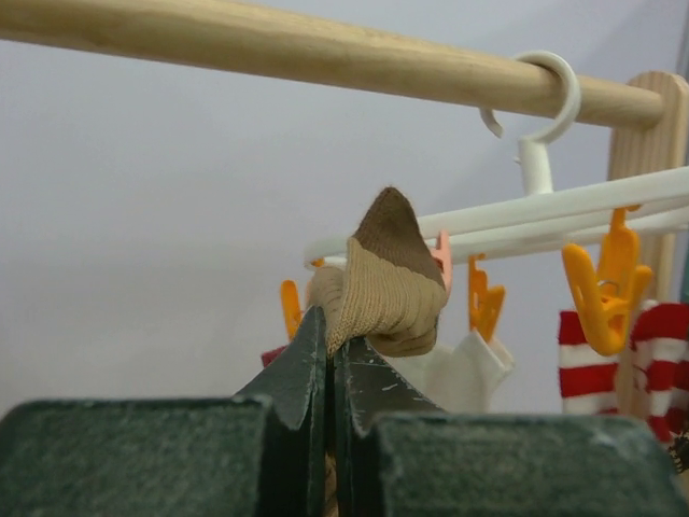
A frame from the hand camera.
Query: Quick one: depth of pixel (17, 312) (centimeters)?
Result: I'd say 44.3 cm.
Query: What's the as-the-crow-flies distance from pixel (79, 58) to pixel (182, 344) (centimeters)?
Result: They're about 31.0 cm apart.
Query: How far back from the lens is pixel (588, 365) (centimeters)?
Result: 26.5 cm, roughly.
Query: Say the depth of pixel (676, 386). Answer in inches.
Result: Somewhere near 10.6 in.
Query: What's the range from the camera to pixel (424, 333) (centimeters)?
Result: That's 14.0 cm.
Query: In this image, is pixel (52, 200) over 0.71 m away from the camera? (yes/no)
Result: no
